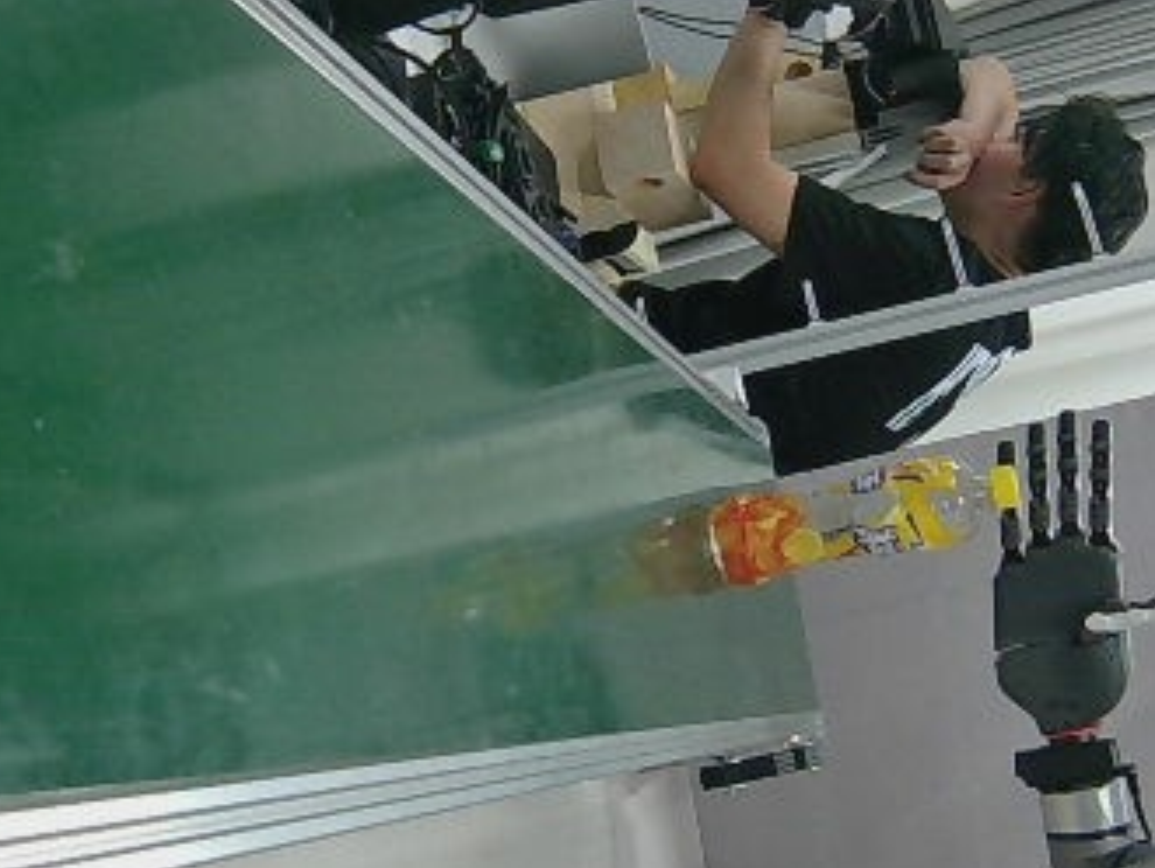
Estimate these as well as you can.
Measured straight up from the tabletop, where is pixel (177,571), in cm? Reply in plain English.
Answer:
It's 0.0 cm up.
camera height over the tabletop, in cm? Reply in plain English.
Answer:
The camera is at 20.0 cm.
